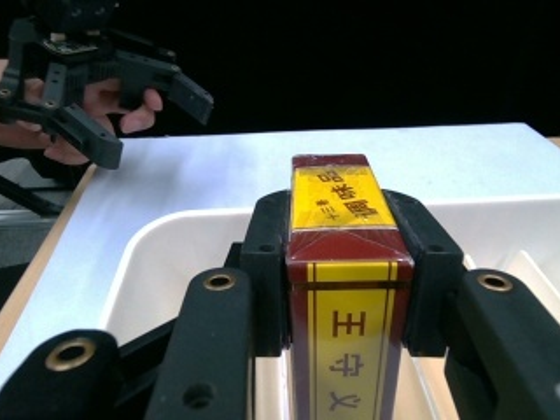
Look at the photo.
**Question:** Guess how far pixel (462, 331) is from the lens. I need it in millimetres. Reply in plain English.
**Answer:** Its depth is about 68 mm.

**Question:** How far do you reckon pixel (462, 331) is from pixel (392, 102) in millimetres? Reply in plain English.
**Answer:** Close to 1051 mm.

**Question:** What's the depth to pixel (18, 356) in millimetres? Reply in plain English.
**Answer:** The camera is 224 mm from pixel (18, 356).

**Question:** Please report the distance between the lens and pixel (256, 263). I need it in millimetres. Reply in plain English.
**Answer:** Somewhere near 75 mm.

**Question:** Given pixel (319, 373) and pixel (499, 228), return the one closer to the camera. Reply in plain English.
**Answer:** pixel (319, 373)

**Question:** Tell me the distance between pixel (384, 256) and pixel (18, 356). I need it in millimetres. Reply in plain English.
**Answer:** Around 241 mm, point to point.

